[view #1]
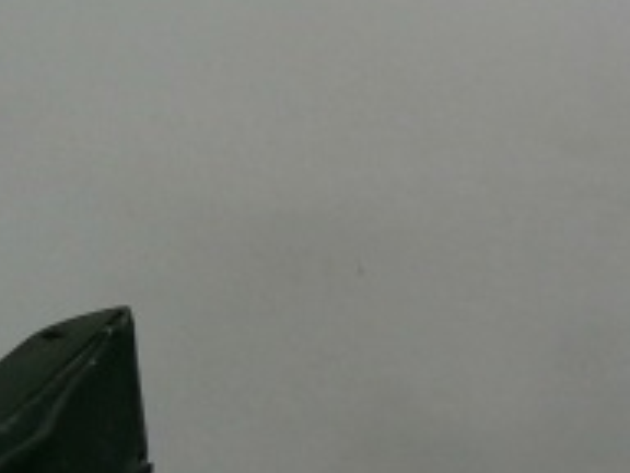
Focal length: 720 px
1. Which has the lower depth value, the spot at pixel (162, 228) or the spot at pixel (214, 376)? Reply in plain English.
Of the two, the spot at pixel (162, 228) and the spot at pixel (214, 376), the one nearest the camera is the spot at pixel (214, 376).
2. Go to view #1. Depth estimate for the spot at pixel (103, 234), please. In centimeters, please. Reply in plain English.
The spot at pixel (103, 234) appears at a camera distance of 19 centimetres.
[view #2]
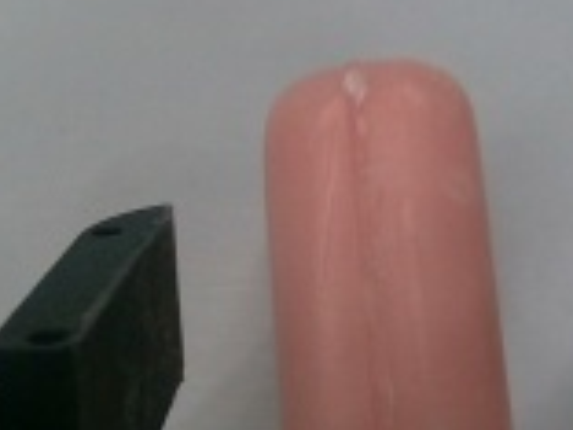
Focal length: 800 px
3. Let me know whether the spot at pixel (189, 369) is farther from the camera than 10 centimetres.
yes
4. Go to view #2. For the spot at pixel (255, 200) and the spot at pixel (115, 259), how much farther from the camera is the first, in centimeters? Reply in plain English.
The distance from the camera to the spot at pixel (255, 200) minus the distance to the spot at pixel (115, 259) comes out to 7 centimetres.
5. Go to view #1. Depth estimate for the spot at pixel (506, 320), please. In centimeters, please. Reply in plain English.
From where the picture was taken, the spot at pixel (506, 320) is about 17 centimetres away.
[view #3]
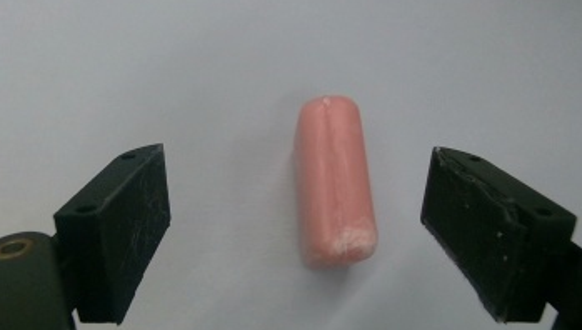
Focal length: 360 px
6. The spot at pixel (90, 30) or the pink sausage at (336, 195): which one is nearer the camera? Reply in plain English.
Measured from the camera, the closer of the spot at pixel (90, 30) and the pink sausage at (336, 195) is the pink sausage at (336, 195).
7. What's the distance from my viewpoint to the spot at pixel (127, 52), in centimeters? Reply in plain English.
In this image, the depth of the spot at pixel (127, 52) is roughly 24 centimetres.
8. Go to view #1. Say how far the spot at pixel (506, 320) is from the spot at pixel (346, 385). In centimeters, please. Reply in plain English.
Going straight from the spot at pixel (506, 320) to the spot at pixel (346, 385) covers 4 centimetres.
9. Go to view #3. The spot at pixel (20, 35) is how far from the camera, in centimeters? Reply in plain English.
From where the picture was taken, the spot at pixel (20, 35) is about 24 centimetres away.
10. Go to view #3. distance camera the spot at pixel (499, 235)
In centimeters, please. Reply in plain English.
The distance from the camera to the spot at pixel (499, 235) is 8 centimetres.
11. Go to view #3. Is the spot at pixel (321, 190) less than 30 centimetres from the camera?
yes
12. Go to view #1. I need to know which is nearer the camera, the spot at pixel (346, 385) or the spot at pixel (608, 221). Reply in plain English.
In the depth comparison of the spot at pixel (346, 385) and the spot at pixel (608, 221), the closer one is the spot at pixel (346, 385).
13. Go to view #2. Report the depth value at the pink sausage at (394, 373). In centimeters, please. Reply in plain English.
The distance from the camera to the pink sausage at (394, 373) is 10 centimetres.
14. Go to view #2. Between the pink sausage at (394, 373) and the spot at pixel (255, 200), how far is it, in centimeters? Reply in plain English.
In the real scene, the spot at pixel (255, 200) and the pink sausage at (394, 373) are separated by 7 centimetres, point to point.
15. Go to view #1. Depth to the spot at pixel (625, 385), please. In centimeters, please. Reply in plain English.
The spot at pixel (625, 385) sits 16 centimetres from the camera.
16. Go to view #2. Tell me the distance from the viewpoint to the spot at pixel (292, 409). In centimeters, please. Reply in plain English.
Looking through the camera, the spot at pixel (292, 409) is about 10 centimetres away.
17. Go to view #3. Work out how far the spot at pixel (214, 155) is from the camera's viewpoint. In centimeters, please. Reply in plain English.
The camera is separated from the spot at pixel (214, 155) by 22 centimetres.
